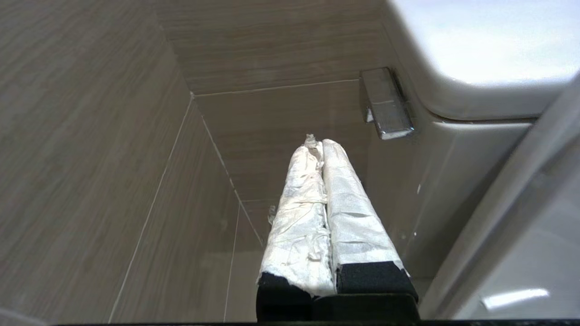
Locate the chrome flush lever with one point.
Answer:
(385, 104)

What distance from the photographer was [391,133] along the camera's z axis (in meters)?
0.23

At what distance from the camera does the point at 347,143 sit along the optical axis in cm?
62.2

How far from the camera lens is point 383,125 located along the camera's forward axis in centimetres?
23.7
